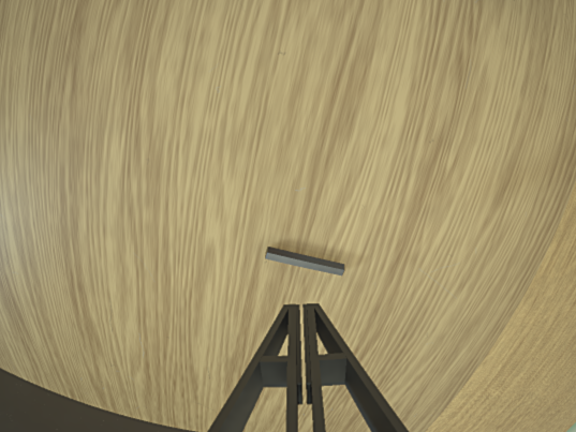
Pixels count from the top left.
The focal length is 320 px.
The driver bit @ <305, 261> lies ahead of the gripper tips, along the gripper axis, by 38 millimeters.
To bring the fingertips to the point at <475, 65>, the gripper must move 76 millimeters to the right, 87 millimeters up and 42 millimeters forward.
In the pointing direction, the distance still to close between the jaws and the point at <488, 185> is 47 millimeters.
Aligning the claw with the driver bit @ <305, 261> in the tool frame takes 2 millimeters to the right and 0 millimeters up.
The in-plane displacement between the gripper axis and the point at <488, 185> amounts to 91 millimeters to the right and 32 millimeters up.
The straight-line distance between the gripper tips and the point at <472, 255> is 104 millimeters.
